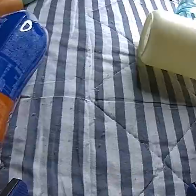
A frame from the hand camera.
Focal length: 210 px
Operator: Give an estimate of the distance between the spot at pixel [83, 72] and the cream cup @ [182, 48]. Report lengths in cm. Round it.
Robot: Straight line: 11 cm.
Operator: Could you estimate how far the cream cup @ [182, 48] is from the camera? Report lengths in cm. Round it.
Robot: Its depth is about 22 cm.
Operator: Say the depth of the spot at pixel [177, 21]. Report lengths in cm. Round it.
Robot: Maybe 22 cm.
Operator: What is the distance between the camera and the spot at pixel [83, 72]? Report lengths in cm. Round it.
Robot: Roughly 24 cm.
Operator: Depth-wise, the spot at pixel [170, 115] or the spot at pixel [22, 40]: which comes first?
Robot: The spot at pixel [22, 40] is closer.
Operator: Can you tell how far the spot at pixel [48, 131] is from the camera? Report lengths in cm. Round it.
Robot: Around 19 cm.
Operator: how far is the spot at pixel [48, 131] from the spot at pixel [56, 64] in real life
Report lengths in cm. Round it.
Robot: roughly 9 cm
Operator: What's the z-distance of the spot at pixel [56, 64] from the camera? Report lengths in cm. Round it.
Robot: Roughly 24 cm from the viewpoint.
